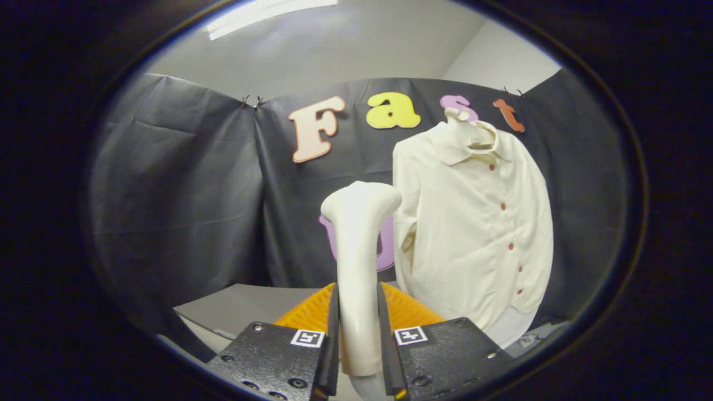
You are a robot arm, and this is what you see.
Camera-to-garment steamer seen at x=356, y=251 range, in m?
Answer: approximately 0.145 metres
Point x=295, y=329 is how far from the camera, in m?
Answer: approximately 0.066 metres
depth from camera for point x=469, y=326
Answer in m.
Answer: approximately 0.058 metres
